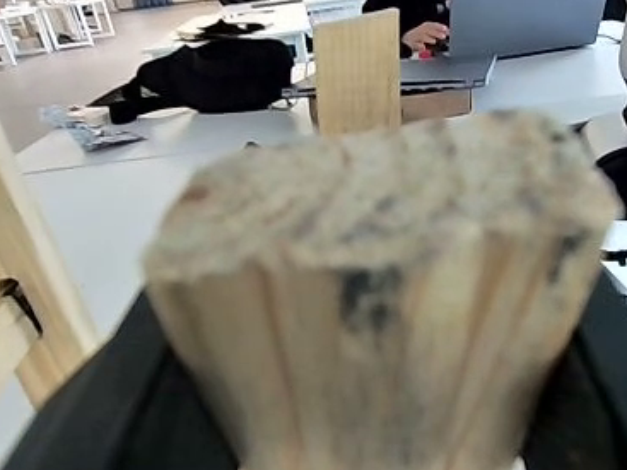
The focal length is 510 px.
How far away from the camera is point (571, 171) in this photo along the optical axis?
0.059m

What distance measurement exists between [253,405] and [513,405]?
1.31 inches

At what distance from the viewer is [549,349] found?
6.0cm

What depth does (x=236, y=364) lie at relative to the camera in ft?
0.209

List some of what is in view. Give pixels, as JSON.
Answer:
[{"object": "leg", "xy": [371, 286]}]

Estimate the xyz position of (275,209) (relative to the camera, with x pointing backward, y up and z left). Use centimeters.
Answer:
(-6.2, 0.3, 0.4)

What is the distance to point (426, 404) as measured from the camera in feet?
0.212

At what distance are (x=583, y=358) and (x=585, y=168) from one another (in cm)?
2.2

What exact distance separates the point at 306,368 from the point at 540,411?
3.1 centimetres

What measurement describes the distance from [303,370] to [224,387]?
0.011 metres

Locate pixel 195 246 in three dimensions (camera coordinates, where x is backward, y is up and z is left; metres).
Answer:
(-0.059, -0.001, 0.013)

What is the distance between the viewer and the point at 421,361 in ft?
0.198

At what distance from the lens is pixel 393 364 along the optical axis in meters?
0.061

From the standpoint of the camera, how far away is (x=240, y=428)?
71 mm

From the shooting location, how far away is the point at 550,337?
59 millimetres
